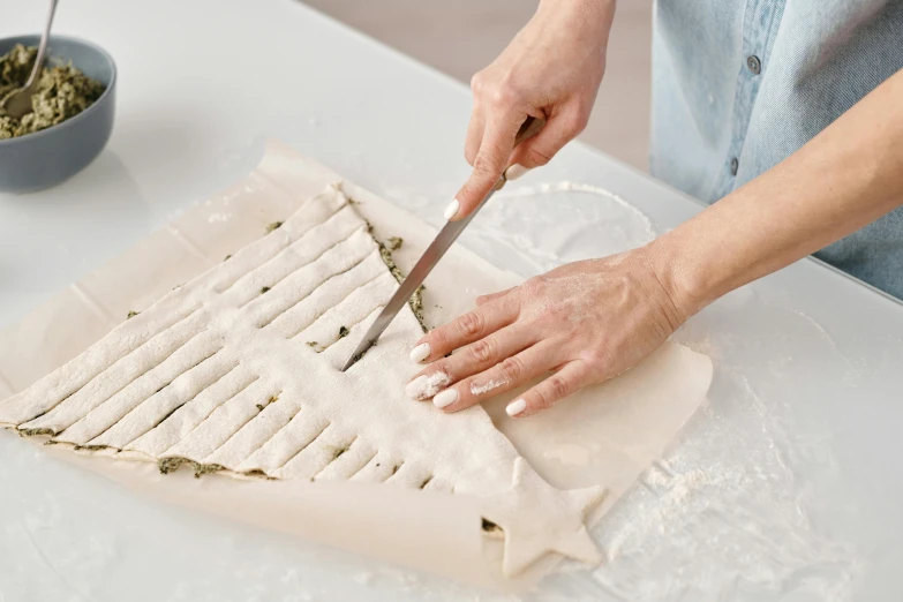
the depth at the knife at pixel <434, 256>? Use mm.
Maybe 789 millimeters.
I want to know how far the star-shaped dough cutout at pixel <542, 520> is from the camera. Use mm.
It's roughly 698 millimeters from the lens.
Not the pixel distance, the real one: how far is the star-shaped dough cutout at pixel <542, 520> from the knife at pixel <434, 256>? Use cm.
About 18.8 centimeters apart.
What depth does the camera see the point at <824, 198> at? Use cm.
Looks like 70.1 centimeters.
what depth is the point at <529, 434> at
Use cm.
It's 74.8 centimeters away.
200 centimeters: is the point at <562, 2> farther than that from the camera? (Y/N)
N.
